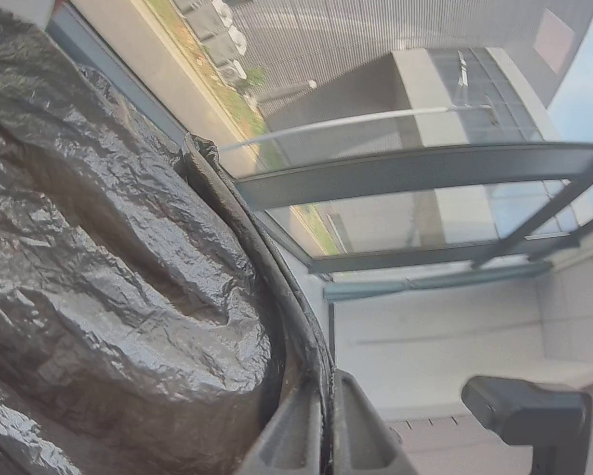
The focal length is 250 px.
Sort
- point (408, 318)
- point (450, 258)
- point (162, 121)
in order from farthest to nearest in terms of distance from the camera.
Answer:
point (408, 318) → point (450, 258) → point (162, 121)

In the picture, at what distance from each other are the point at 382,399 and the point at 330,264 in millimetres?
1788

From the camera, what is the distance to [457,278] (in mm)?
2456

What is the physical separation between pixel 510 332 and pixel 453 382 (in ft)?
3.053

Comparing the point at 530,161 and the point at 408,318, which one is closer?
the point at 530,161

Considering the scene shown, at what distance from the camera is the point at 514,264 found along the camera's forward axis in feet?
7.349

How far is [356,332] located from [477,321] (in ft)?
4.971

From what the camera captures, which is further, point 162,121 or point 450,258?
point 450,258

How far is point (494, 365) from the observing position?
7.149 feet

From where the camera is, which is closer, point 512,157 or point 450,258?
point 512,157

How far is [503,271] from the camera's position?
226.8 centimetres

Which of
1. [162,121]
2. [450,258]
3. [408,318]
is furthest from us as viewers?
[408,318]

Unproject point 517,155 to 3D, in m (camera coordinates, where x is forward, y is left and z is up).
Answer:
(0.809, -0.939, 0.365)

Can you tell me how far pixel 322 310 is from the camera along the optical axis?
2916 mm

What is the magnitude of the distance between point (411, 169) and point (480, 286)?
2.594 m

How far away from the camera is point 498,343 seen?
7.412 ft

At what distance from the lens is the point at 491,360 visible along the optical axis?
221.5cm

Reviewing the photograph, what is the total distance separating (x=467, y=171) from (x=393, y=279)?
2110 mm

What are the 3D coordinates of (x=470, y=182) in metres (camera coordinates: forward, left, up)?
(0.879, -0.710, 0.234)

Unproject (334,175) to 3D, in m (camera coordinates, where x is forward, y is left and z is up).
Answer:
(1.039, -0.159, 0.263)

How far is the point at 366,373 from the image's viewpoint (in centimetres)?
273.7

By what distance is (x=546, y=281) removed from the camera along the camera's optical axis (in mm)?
2165

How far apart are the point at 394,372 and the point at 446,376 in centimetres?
62.7
